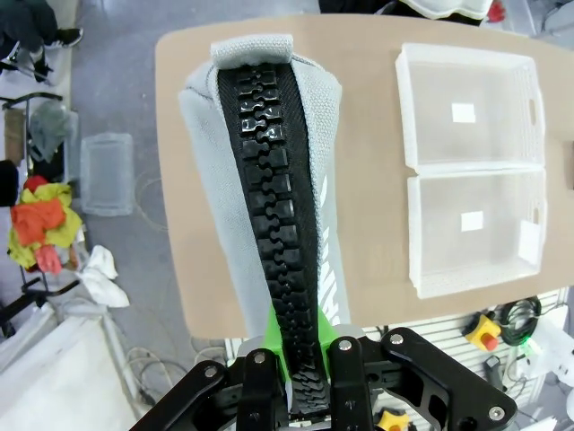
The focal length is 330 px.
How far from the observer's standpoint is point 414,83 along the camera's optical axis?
1.774ft

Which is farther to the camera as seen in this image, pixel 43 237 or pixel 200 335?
pixel 43 237

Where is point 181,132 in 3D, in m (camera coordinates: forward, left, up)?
(0.523, 0.170, 0.153)

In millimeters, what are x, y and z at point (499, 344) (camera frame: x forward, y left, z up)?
(716, -603, -337)

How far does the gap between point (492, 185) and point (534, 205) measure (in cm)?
10.3

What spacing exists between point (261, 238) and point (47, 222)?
152.8cm

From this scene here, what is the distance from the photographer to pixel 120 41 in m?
1.219

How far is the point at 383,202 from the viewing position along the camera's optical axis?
22.65 inches

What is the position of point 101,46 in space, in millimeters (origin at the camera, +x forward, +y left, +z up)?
(1216, 848, 832)

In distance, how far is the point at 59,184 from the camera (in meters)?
1.255

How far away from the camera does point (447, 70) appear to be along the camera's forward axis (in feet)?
1.758

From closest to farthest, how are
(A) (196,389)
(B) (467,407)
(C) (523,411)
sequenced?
(B) (467,407) → (A) (196,389) → (C) (523,411)

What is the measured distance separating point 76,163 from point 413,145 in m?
1.445

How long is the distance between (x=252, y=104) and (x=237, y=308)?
53.5 cm

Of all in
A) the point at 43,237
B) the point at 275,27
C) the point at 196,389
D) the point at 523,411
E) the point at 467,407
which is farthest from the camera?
the point at 43,237

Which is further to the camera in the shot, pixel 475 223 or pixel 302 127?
pixel 475 223

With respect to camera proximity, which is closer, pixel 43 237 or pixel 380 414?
pixel 380 414

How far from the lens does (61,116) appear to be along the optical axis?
1211 mm

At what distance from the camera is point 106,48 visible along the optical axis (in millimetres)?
1221

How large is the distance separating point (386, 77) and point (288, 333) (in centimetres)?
55.3

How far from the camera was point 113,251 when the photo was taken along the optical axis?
1.437 metres

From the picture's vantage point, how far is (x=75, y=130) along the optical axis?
1.290 metres

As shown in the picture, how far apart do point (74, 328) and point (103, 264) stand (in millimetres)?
415
